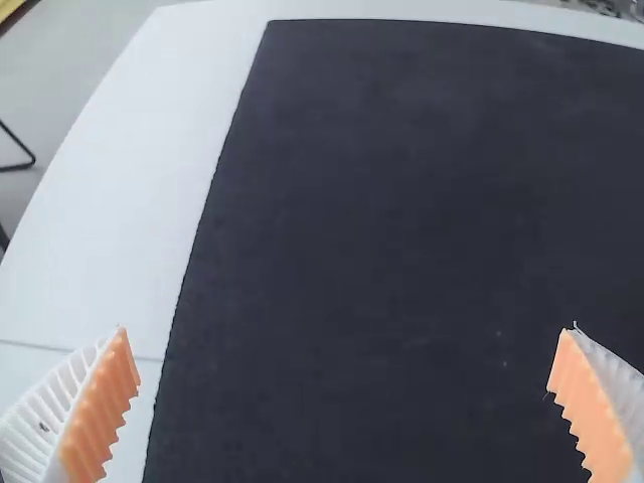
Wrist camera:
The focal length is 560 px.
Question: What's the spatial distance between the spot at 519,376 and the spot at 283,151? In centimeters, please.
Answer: Roughly 37.0 cm

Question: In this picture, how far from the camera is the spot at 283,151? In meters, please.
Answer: Roughly 0.637 m

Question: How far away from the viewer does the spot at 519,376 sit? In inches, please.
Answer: Roughly 17.4 in

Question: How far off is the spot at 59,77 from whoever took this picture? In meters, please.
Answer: Roughly 2.431 m

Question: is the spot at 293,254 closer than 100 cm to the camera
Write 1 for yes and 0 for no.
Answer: 1

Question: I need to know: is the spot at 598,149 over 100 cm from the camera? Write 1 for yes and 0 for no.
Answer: 0

